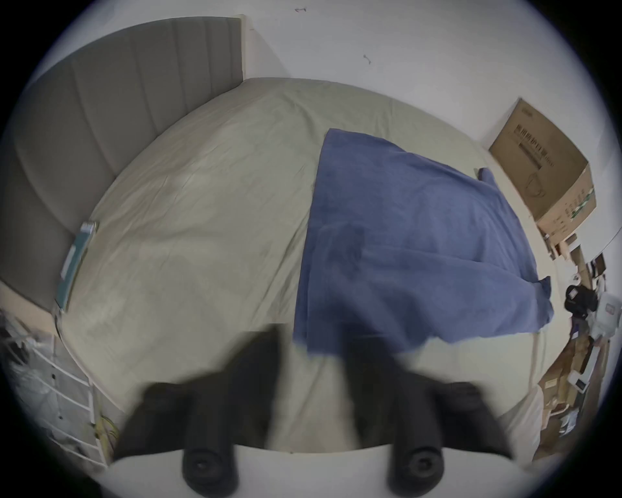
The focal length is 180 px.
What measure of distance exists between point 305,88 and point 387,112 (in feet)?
1.017

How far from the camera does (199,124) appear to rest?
0.327 metres

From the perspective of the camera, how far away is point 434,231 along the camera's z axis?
9.03 inches

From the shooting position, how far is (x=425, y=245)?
0.215 meters

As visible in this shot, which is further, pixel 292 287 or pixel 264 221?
pixel 264 221

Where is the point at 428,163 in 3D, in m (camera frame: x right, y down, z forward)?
(0.240, -0.177, 0.304)

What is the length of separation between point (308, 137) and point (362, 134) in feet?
0.382

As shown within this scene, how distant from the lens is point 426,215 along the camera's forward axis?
244 millimetres

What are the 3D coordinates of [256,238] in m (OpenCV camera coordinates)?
(-0.060, -0.012, 0.194)

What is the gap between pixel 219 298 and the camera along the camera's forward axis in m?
0.158

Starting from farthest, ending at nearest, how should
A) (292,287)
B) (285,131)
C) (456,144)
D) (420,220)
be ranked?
1. (456,144)
2. (285,131)
3. (420,220)
4. (292,287)

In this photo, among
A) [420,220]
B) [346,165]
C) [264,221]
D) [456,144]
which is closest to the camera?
[264,221]

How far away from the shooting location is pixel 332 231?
20.3 cm

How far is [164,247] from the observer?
6.78 inches

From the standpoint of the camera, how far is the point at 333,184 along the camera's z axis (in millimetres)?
249

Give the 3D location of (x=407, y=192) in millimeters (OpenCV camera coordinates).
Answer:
(157, -94, 265)

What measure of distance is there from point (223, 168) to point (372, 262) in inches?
9.74

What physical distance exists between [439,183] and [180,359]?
46.8 cm

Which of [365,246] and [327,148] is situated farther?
[327,148]

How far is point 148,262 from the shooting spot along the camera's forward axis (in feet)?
0.524

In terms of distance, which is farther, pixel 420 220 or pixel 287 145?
pixel 287 145

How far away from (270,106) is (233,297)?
0.479 metres

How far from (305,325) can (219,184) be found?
0.700 ft
